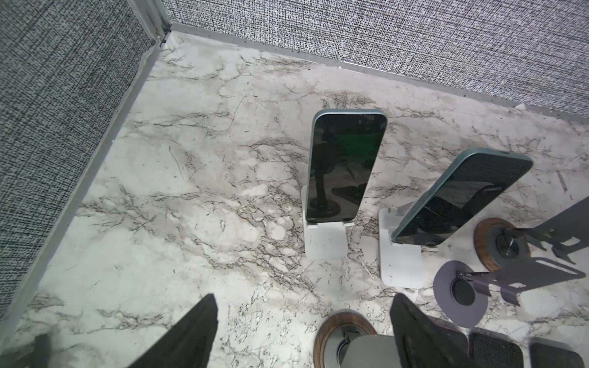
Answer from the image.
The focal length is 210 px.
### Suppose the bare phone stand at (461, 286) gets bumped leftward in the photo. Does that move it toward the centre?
yes

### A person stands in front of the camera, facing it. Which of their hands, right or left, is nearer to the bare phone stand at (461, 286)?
left

